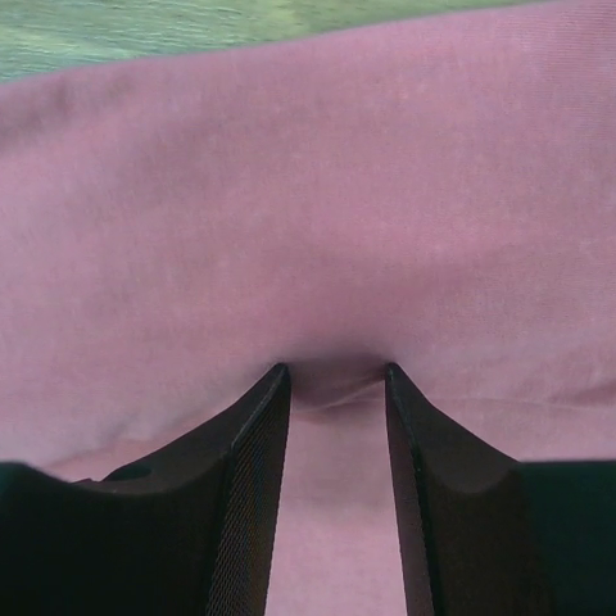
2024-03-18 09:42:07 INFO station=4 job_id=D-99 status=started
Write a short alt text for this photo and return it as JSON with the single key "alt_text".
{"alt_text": "Two dark gripper fingers over a piece of pink fabric on a greenish surface"}
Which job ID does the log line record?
The log line records job ID D-99.
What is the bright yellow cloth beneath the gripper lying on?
The cloth is pink rather than yellow, and it lies on a greenish surface that looks like wood grain.
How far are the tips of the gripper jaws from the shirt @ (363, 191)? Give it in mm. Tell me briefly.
My estimate: 55 millimetres.
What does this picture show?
It shows a close-up of a gripper's two dark fingers reaching toward a slightly creased pink cloth, with a strip of greenish surface visible along the top.
